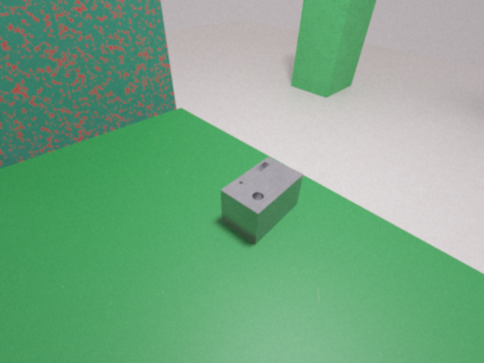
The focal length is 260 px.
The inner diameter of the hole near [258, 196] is 1.8 cm.
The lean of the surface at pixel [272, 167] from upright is 89 degrees.
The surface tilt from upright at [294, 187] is 1 degree.
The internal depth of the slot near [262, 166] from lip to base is 1.2 cm.
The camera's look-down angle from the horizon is 40 degrees.
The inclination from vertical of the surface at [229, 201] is 0 degrees.
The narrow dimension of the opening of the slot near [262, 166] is 1.2 cm.
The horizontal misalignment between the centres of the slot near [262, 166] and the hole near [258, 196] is 7.6 cm.
